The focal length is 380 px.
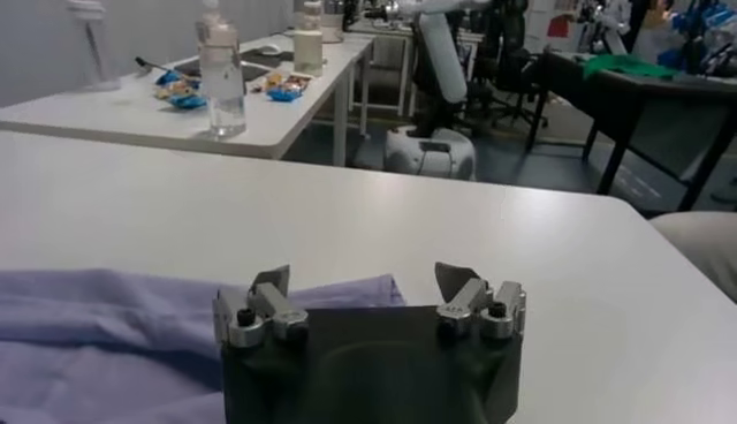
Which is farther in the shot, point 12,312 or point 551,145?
point 551,145

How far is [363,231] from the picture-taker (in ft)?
1.558

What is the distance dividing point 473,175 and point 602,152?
1519 millimetres

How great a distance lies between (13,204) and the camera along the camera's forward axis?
47.4cm

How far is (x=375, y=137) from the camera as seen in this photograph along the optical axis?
10.549ft

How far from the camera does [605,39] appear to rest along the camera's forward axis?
4.924 m

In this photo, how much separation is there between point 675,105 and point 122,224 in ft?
8.644

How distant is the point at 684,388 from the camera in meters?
0.308

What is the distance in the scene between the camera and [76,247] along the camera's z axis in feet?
1.348

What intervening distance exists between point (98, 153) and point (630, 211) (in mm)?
845

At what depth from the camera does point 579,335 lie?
1.146 ft

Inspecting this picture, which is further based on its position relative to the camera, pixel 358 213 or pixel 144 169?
pixel 144 169

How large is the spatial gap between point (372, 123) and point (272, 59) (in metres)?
2.080

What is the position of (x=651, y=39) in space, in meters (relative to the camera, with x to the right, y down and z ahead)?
(5.679, -3.591, 7.706)

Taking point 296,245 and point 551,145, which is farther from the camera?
point 551,145

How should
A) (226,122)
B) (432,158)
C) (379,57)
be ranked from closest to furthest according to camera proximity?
(226,122)
(432,158)
(379,57)

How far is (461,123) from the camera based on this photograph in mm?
3475

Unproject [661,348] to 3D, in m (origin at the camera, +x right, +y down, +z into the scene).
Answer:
(0.262, 0.120, 0.343)

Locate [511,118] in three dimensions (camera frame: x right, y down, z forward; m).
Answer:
(1.405, -0.988, 3.837)

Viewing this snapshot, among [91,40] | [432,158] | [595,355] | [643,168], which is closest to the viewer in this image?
[595,355]

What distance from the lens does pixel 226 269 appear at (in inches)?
15.62

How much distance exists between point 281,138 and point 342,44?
155.9 cm

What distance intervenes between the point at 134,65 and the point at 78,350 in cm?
230.7
